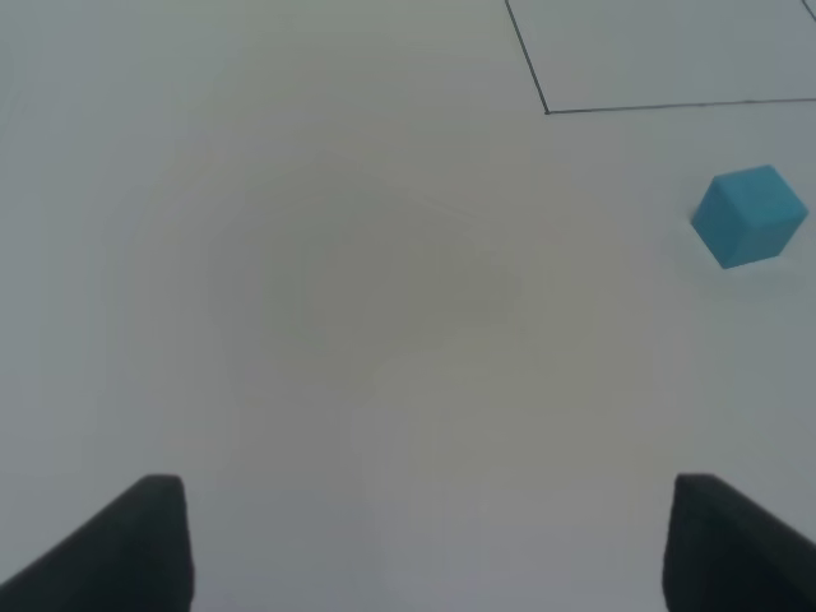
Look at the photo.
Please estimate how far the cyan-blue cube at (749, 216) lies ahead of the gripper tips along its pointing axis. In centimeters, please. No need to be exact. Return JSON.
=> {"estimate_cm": 32}
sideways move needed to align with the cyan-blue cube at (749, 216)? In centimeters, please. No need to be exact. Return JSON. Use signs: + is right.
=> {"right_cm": 19}
